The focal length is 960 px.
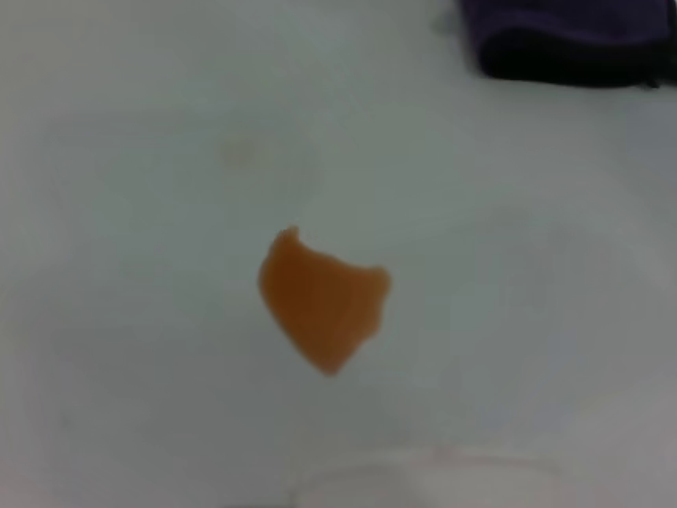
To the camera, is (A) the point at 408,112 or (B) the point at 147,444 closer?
(B) the point at 147,444

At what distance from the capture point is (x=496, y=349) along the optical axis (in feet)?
1.108

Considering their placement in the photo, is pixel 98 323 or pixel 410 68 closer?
pixel 98 323

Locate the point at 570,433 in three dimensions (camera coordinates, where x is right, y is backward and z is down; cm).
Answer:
(7.6, -32.7, 5.9)

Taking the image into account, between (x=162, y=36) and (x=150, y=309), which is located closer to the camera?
(x=150, y=309)

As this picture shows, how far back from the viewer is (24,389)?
0.932ft

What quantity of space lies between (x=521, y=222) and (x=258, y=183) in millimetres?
102

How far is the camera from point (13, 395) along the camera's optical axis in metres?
0.282

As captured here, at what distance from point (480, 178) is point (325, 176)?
6.4cm

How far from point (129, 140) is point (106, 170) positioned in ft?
0.055

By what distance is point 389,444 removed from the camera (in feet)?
1.004

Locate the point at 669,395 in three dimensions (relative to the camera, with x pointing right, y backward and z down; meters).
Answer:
(0.114, -0.347, 0.049)

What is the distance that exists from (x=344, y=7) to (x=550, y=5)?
88 mm

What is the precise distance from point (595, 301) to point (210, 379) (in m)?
0.149

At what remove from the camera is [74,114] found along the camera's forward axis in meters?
0.347

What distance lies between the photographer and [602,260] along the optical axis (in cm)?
37.4

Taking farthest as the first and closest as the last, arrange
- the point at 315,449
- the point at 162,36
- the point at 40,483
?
the point at 162,36 > the point at 315,449 > the point at 40,483

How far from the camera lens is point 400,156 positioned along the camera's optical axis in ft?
1.239

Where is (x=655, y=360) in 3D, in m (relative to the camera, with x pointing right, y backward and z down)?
(0.112, -0.354, 0.038)

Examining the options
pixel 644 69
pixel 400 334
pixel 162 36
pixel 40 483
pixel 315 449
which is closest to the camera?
pixel 40 483

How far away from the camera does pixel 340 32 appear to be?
1.342 ft

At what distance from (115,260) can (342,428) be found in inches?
3.67

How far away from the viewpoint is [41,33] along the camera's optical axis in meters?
0.365
